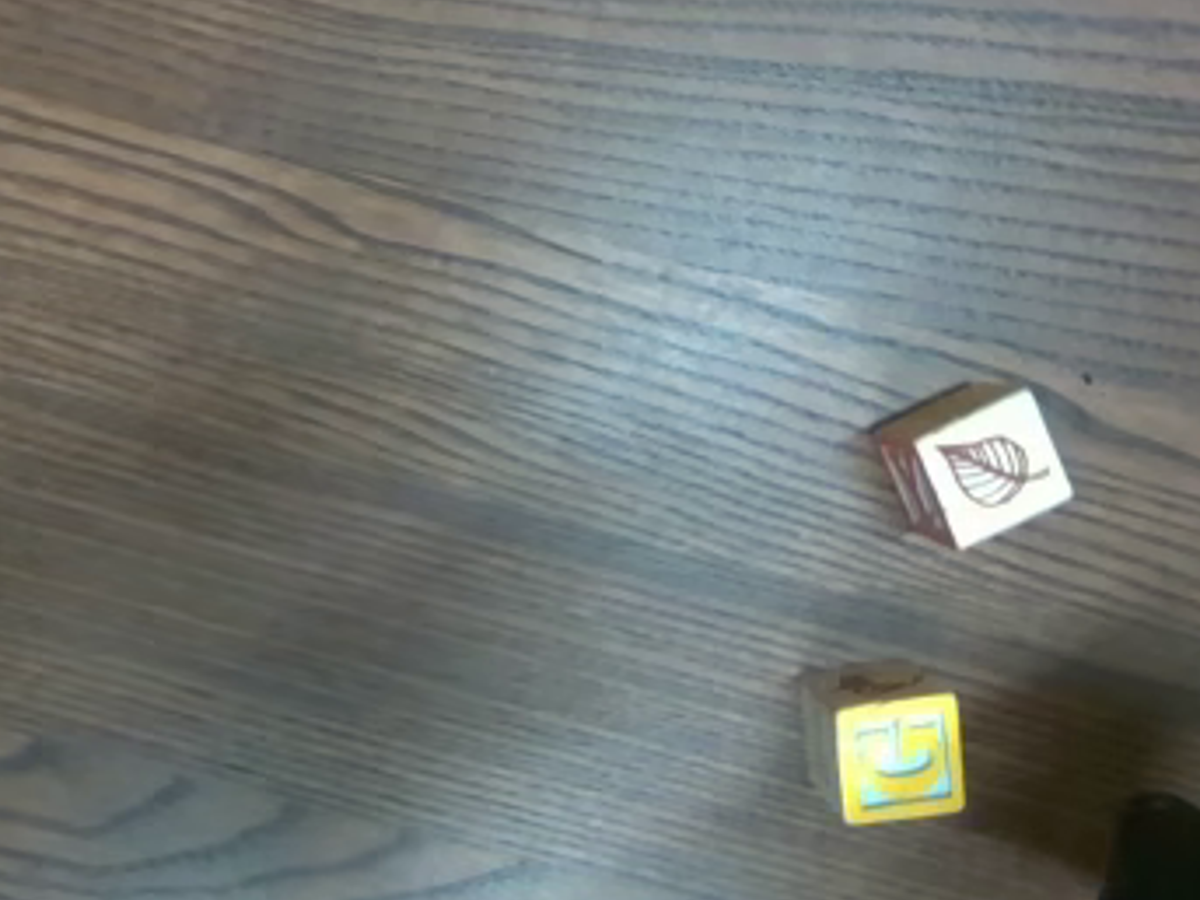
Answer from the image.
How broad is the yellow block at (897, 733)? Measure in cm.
3.0 centimeters or so.
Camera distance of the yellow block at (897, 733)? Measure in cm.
Roughly 26.9 centimeters from the viewpoint.
